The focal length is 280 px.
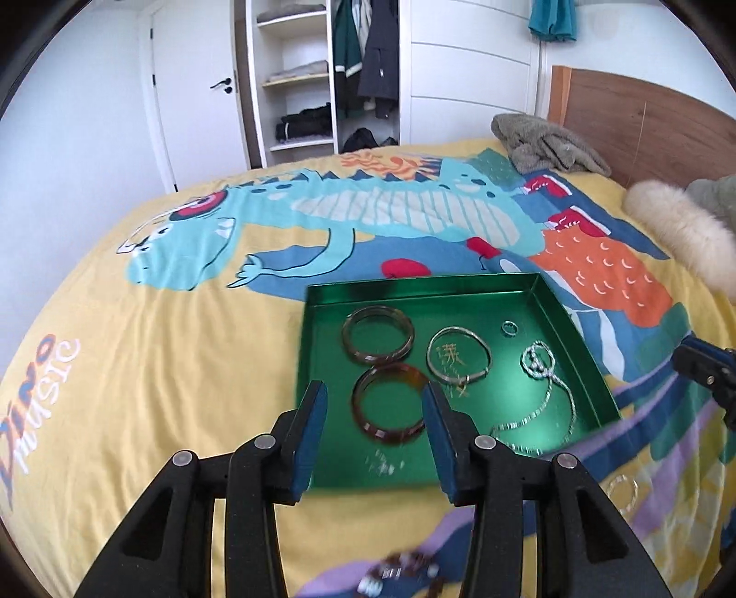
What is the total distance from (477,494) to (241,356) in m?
0.285

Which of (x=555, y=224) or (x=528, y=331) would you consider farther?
(x=555, y=224)

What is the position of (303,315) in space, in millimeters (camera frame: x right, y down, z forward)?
(-72, 3, 283)

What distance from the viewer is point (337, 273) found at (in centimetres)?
38.0

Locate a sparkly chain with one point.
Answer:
(548, 396)

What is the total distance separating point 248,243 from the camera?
0.454m

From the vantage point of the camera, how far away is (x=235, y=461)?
0.210 feet

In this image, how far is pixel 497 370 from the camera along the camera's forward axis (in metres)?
0.268

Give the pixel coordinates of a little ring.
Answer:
(509, 328)

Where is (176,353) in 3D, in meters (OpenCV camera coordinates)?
(-0.243, 0.049, 0.285)

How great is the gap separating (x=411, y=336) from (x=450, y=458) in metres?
0.216

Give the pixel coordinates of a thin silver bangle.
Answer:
[458, 355]

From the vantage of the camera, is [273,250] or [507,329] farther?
[273,250]

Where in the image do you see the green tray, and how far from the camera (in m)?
(571, 331), 0.270 m

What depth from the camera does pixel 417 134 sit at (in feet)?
3.899

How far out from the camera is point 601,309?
29.7cm

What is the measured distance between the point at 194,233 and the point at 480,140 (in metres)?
1.017

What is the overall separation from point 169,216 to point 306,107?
127.9 centimetres

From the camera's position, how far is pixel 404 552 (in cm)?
15.3

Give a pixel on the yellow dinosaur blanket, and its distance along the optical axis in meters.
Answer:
(161, 368), 0.269 meters

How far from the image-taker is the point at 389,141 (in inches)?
56.28

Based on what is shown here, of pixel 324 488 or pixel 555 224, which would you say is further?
pixel 555 224
